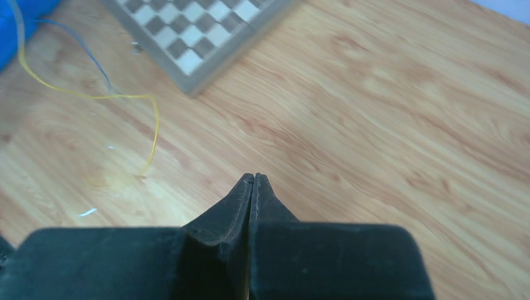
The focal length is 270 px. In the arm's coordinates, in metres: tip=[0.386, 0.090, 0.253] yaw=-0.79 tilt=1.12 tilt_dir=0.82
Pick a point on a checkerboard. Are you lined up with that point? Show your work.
Checkerboard: at (194, 34)
Spot straight below the gripper: (275, 200)
Offset right in the image ~ -0.120 m
Offset up in the image ~ 0.257 m
Image right, in the arm's axes = (cos(yaw), sin(yaw)) = (cos(-0.79), sin(-0.79)) = (0.704, -0.710)
Image up, in the arm's axes = (-sin(yaw), cos(yaw)) = (0.710, 0.704)
Move = offset right * image right + offset up * image up = -0.120 * (0.704, -0.710) + 0.257 * (0.710, 0.704) = (0.098, 0.266) m
New position = tip + move = (0.386, 0.090) + (0.098, 0.266) = (0.484, 0.356) m
Distance to move = sqrt(0.098**2 + 0.266**2) = 0.283 m
Lined up (within 0.02 m)? 0.283 >= 0.02, so no
